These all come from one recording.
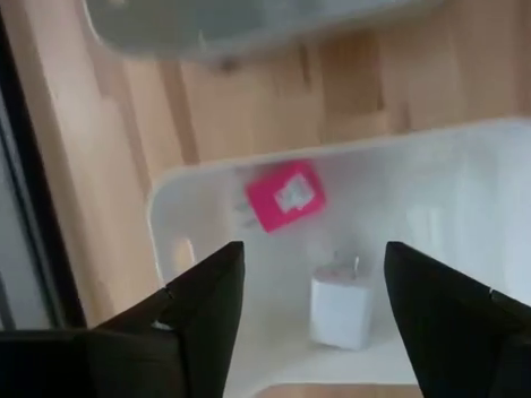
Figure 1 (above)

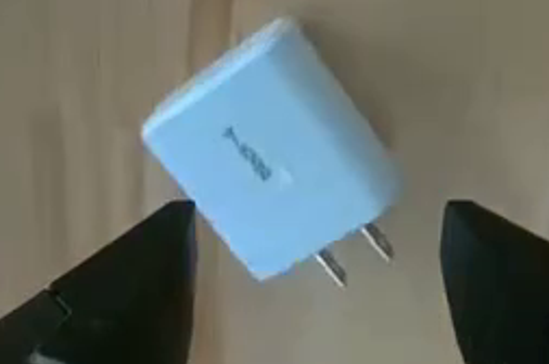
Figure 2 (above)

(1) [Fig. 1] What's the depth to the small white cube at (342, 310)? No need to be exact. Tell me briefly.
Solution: About 23 centimeters from the camera.
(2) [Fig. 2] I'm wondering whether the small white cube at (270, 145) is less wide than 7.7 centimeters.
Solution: yes
